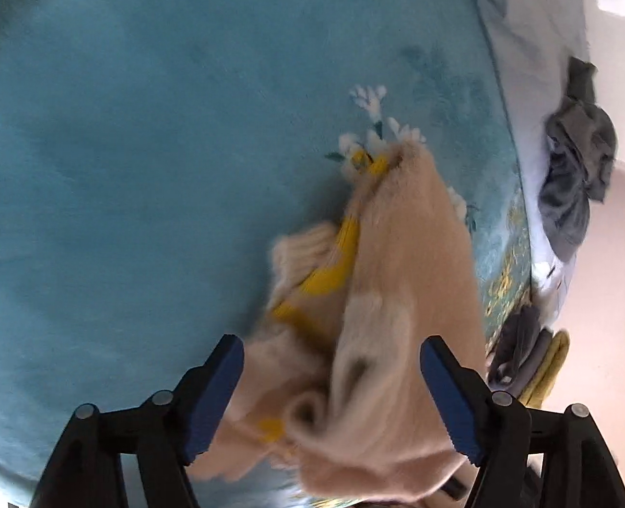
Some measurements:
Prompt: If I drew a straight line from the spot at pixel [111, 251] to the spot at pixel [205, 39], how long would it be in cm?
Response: around 12.5 centimetres

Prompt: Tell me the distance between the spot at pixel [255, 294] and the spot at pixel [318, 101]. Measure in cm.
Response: around 13.2 centimetres

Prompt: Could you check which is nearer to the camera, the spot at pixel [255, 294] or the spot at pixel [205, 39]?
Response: the spot at pixel [205, 39]

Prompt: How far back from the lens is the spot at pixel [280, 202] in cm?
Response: around 18.1 centimetres

